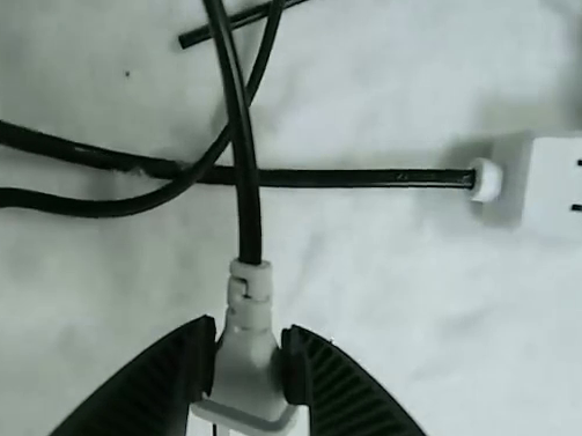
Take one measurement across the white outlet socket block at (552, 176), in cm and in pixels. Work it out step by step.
Actual size ≈ 2.7 cm
Opposite edges: (552, 134), (552, 236)
Apparent size = 236 - 134 = 102 px
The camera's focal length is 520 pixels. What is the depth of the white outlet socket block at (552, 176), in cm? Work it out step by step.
Distance = focal length × actual size / apparent size = 520 × 2.7 / 102 = 13.8 cm
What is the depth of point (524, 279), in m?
0.164
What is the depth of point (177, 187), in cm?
14.4
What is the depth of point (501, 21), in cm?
15.2
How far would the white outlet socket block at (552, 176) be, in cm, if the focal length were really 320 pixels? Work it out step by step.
Distance = focal length × actual size / apparent size = 320 × 2.7 / 102 = 8.5 cm
